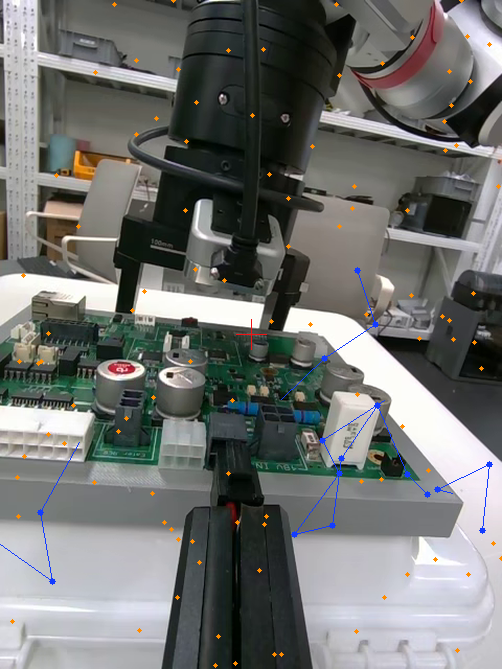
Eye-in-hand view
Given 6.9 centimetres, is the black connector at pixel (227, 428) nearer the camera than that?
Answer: no
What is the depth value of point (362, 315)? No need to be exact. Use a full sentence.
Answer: Seen from the camera, point (362, 315) lies at a depth of 188 centimetres.
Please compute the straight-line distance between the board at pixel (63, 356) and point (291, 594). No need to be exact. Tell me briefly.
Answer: Straight-line distance, the board at pixel (63, 356) to point (291, 594): 14 centimetres.
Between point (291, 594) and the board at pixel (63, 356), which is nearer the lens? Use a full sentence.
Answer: Looking at the board at pixel (63, 356) and point (291, 594), what sits nearer the lens is point (291, 594).
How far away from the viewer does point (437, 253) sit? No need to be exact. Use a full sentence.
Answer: The distance between the lens and point (437, 253) is 304 centimetres.
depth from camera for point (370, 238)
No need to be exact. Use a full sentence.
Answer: The camera depth at point (370, 238) is 182 centimetres.
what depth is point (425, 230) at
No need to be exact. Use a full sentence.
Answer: The camera depth at point (425, 230) is 266 centimetres.
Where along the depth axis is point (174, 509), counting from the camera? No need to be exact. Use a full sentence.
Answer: Relative to the camera, point (174, 509) sits at a depth of 12 centimetres.
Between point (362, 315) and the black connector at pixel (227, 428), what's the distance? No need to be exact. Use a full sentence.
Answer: A straight line from point (362, 315) to the black connector at pixel (227, 428) would be 182 centimetres long.
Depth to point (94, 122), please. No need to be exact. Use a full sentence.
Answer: The estimated depth of point (94, 122) from the camera is 245 centimetres.
